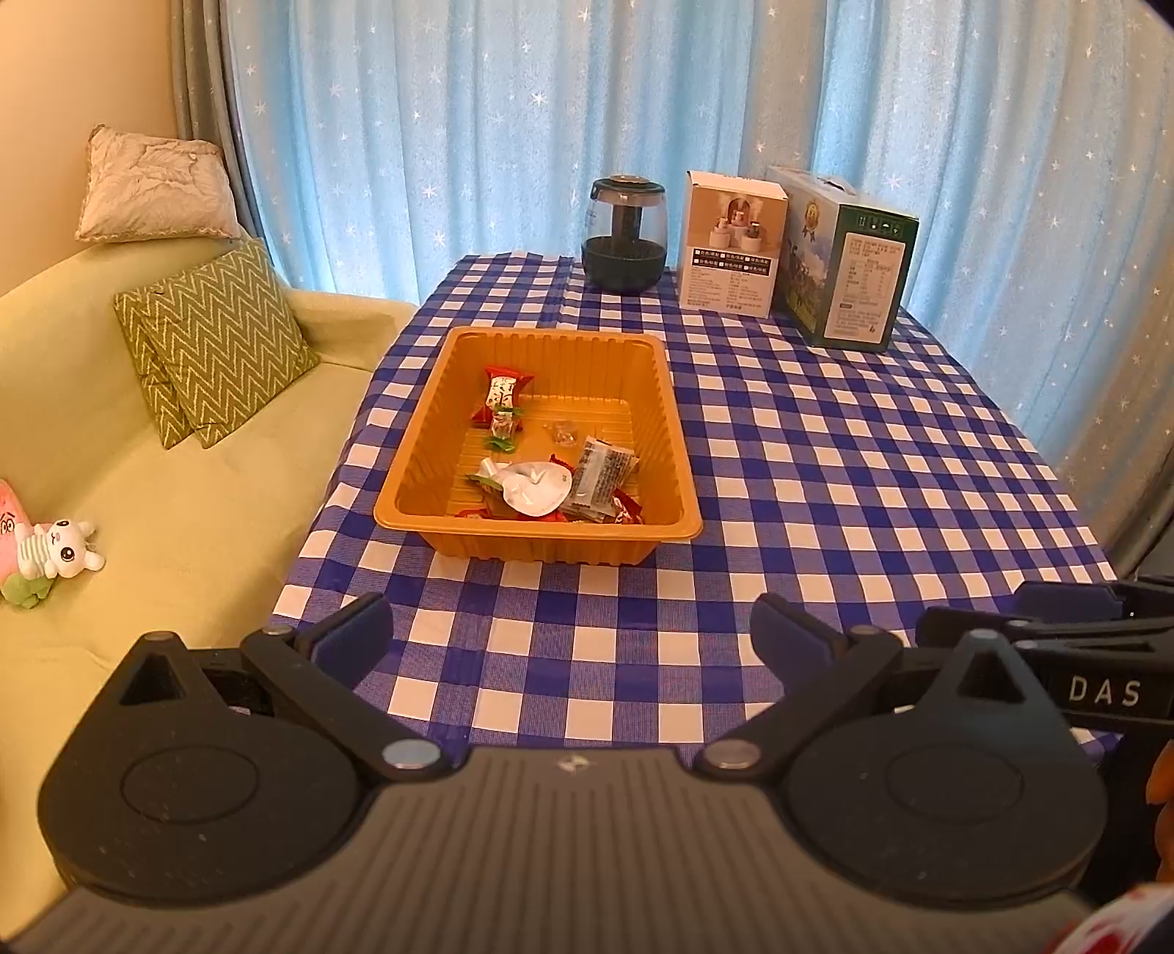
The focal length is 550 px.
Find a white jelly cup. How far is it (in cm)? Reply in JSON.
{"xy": [534, 485], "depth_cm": 40.4}
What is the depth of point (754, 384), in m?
0.60
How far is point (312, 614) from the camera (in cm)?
35.1
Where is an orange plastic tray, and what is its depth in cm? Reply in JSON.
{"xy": [412, 505], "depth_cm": 37.8}
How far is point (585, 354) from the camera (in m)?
0.54
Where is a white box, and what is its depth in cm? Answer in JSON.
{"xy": [732, 242], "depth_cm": 68.2}
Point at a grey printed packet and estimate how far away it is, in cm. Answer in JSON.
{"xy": [600, 473], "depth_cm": 44.4}
